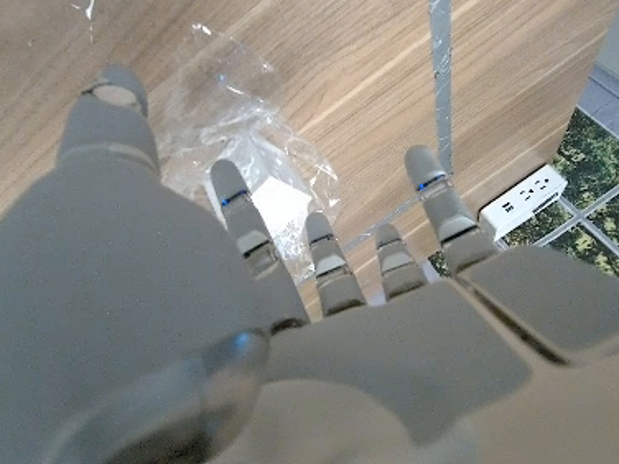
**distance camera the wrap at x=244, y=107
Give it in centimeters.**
25.3 cm

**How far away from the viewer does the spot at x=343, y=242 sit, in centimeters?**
50.6 cm

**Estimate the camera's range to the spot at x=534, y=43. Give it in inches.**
14.7 in

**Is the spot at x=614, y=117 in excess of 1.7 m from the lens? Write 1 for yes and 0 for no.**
0

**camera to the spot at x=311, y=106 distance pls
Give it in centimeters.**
29.0 cm

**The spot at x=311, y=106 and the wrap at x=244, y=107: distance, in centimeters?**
6.1 cm

